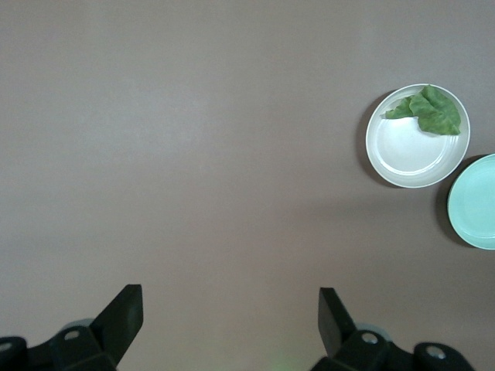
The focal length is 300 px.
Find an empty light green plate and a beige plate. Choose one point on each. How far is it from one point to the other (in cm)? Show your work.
Empty light green plate: pixel (478, 207), depth ≈ 60.4 cm
Beige plate: pixel (402, 156), depth ≈ 59.2 cm
Difference in the image plane ≈ 19.2 cm
Depth difference = 60.4 - 59.2 = 1.2 cm
Total distance = √(difference in the image plane² + depth difference²) = √(19.2² + 1.2²) = 19.2 cm
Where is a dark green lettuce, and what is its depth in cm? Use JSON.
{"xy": [430, 113], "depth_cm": 55.3}
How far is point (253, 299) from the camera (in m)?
0.659
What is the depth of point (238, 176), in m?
0.616
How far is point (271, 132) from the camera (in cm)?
60.0
